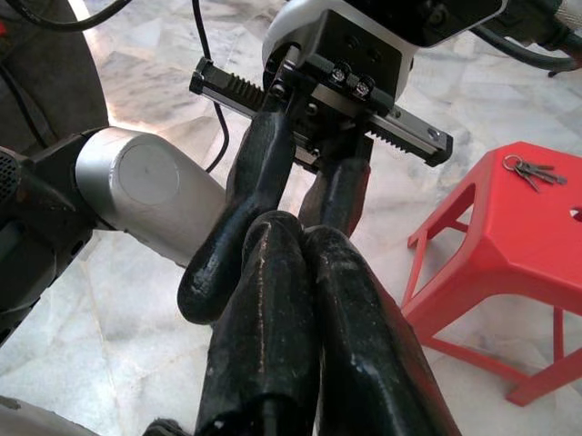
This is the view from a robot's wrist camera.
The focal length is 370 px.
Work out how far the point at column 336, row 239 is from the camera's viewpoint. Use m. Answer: 0.079 metres
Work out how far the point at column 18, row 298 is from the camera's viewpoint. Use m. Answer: 0.235 metres
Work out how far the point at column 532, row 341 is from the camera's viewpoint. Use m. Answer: 0.848 metres
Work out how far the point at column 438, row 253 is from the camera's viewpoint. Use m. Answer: 0.913 metres
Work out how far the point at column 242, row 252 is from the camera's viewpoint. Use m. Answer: 0.101 metres
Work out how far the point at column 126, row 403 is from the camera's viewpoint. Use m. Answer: 0.788 metres
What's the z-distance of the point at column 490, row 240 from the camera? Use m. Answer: 0.524 metres
